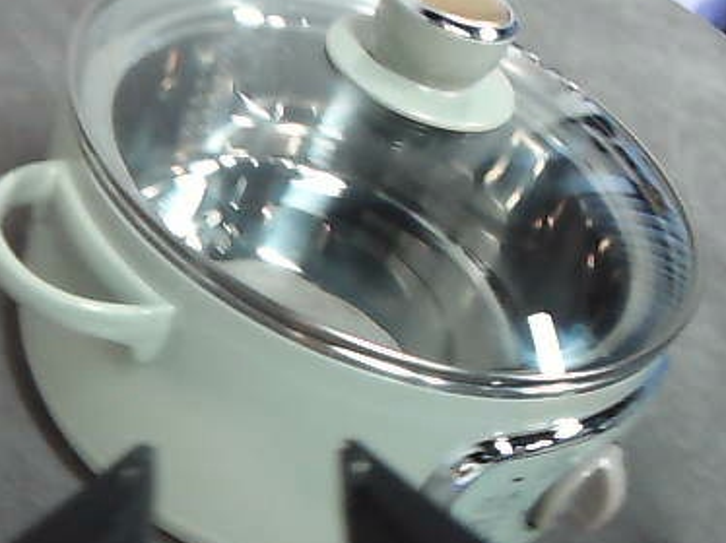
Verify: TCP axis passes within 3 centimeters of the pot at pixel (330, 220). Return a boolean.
false
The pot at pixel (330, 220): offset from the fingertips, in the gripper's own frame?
4.3 centimeters to the right, 5.1 centimeters down, 32.4 centimeters forward
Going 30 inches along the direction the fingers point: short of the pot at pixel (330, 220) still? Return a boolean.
false
